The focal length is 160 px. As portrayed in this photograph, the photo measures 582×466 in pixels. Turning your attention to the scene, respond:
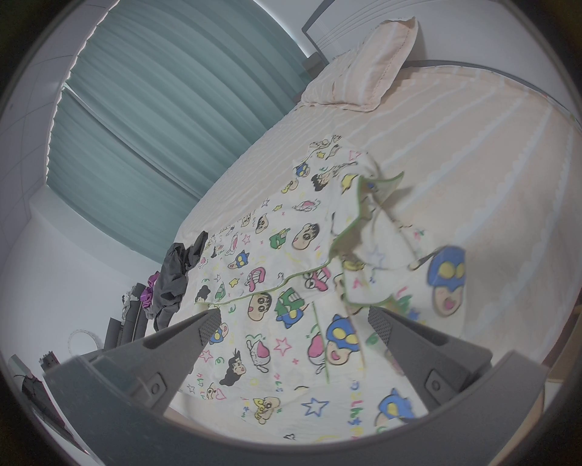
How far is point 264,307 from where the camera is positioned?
0.753 ft

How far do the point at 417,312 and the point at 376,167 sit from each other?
0.729 ft

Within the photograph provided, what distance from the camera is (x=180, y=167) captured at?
1.334 metres

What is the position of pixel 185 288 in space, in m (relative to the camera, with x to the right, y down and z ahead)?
(-0.375, 0.199, 0.480)

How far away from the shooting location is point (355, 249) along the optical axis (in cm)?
16.6

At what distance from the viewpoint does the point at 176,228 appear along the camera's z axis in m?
1.844

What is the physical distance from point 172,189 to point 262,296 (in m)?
1.871

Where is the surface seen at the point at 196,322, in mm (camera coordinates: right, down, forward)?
(-47, 45, 65)

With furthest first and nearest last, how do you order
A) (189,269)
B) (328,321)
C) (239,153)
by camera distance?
(239,153)
(189,269)
(328,321)

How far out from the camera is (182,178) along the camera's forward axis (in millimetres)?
1409

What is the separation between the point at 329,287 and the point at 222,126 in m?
1.599

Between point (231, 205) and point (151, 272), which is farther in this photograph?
point (151, 272)

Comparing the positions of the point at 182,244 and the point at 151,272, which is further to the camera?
the point at 151,272

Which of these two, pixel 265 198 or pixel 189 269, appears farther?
pixel 189 269

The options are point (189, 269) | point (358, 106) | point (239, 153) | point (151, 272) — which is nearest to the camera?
point (358, 106)

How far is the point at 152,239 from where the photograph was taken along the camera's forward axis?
6.020 ft

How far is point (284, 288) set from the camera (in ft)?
0.690

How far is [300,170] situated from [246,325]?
323 mm

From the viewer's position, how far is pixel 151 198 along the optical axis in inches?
57.42

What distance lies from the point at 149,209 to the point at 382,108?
7.746 ft

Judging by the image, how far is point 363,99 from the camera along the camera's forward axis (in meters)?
0.339

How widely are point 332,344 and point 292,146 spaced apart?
54.8 centimetres

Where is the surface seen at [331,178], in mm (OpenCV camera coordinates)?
(71, -96, 263)
